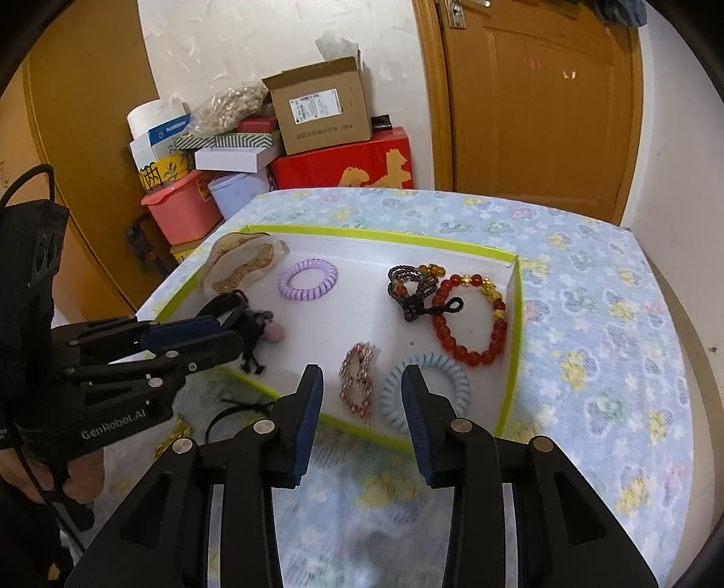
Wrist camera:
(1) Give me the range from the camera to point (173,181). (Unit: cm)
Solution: ~64.1 centimetres.
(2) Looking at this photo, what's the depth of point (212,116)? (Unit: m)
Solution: ~0.532 metres.
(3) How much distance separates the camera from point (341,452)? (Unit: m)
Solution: ~0.143 metres.
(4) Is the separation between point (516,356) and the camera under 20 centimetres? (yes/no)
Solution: Yes.
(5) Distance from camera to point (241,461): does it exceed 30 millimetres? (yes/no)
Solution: Yes.
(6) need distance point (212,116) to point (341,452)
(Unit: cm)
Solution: ~79.2 centimetres.
